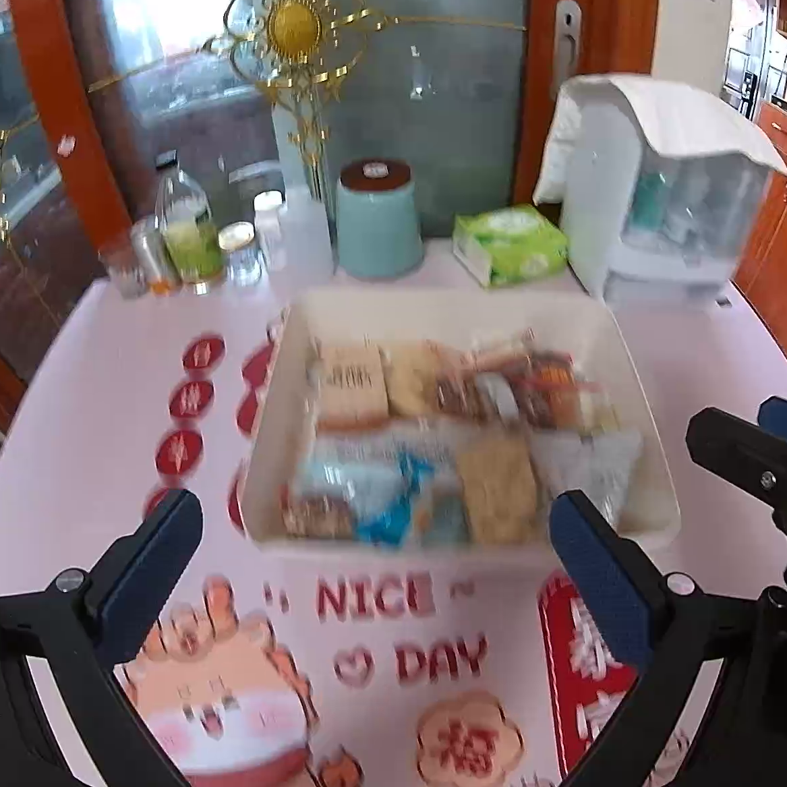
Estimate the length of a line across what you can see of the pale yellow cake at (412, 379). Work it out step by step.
Physical size ≈ 4.7 cm
Edges: (387, 380), (436, 379)
Size in the image = sqrt((436 - 387)^2 + (380 - 379)^2) = 49 px
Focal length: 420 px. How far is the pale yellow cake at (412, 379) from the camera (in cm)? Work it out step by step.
Depth = focal length * physical size / size in the image = 420 * 4.7 / 49 = 40.3 cm
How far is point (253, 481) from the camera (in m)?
0.282
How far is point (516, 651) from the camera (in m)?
0.257
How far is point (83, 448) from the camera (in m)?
0.398
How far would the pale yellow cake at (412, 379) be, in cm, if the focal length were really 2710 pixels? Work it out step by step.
Depth = focal length * physical size / size in the image = 2710 * 4.7 / 49 = 259.9 cm
